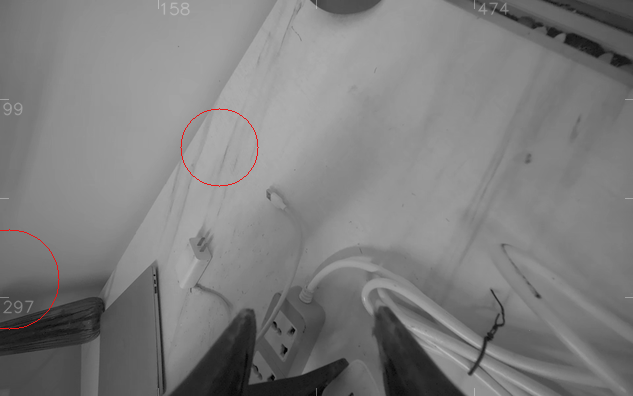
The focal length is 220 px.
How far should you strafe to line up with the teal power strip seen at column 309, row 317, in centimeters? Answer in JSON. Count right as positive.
{"right_cm": -0.5}
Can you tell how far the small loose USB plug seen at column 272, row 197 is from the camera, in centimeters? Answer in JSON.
{"result_cm": 29.2}
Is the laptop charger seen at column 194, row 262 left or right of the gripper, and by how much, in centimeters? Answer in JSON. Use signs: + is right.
{"right_cm": -18.3}
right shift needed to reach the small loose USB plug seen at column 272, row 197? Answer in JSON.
{"result": false}
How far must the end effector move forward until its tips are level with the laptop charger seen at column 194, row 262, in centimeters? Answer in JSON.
{"result_cm": 19.4}
